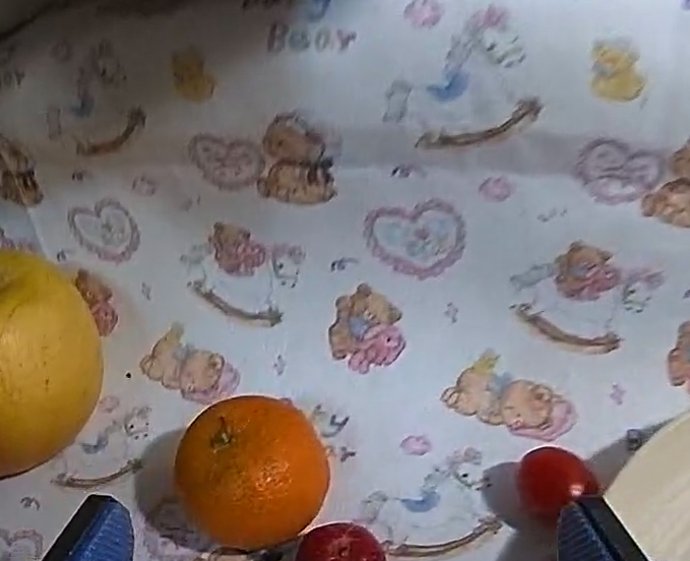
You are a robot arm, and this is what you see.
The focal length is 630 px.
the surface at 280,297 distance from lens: 25.1 centimeters.
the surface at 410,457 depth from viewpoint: 21.1 centimeters.
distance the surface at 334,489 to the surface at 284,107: 12.8 centimeters.
